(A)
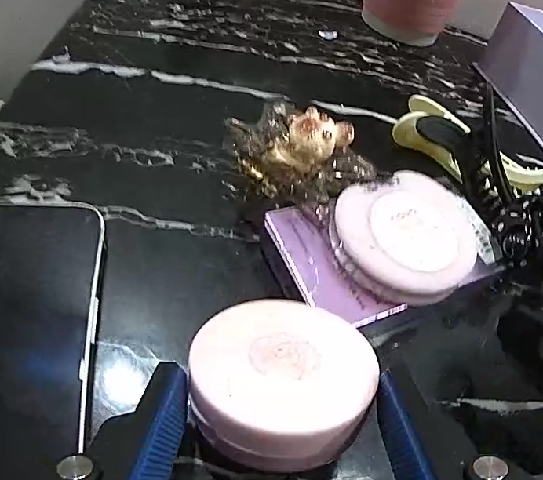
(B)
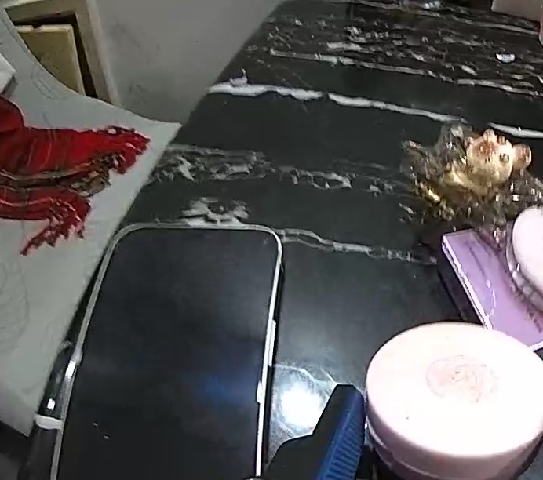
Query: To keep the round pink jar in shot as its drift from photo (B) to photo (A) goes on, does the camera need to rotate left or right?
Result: Left.
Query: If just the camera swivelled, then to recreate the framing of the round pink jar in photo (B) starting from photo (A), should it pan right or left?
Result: Left.
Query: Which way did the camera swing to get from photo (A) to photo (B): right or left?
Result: Left.
